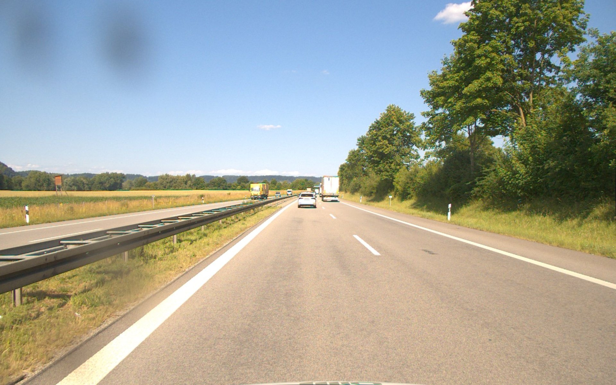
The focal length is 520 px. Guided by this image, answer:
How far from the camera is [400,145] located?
7682cm

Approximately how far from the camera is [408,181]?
57741mm

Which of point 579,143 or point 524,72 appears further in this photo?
point 524,72

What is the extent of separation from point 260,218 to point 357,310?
21.5 metres

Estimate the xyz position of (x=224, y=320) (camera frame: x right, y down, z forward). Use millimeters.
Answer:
(-1041, 1481, 6117)

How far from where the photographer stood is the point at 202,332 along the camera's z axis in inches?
222

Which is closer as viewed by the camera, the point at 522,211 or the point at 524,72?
the point at 522,211

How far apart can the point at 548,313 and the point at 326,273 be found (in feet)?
13.5

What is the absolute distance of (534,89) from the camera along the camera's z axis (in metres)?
31.5

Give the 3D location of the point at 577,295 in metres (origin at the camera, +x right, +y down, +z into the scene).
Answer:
(4.08, 1.56, 8.00)

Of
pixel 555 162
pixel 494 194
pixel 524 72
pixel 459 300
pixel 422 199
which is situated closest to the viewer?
pixel 459 300

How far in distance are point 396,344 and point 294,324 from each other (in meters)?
1.27

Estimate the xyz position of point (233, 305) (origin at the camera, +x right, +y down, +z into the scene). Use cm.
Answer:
(-107, 149, 695)

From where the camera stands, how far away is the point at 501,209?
1199 inches

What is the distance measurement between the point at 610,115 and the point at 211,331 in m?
19.1

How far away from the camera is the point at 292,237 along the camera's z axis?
17.2 metres

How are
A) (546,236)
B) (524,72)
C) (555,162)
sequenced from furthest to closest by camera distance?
1. (524,72)
2. (555,162)
3. (546,236)

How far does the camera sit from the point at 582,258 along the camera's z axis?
12.9 meters

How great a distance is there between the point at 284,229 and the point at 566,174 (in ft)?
45.7

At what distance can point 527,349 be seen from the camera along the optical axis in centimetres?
511

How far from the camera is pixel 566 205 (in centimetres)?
2441

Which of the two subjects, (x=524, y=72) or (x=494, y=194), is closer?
(x=524, y=72)

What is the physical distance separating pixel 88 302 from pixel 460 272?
6747 mm
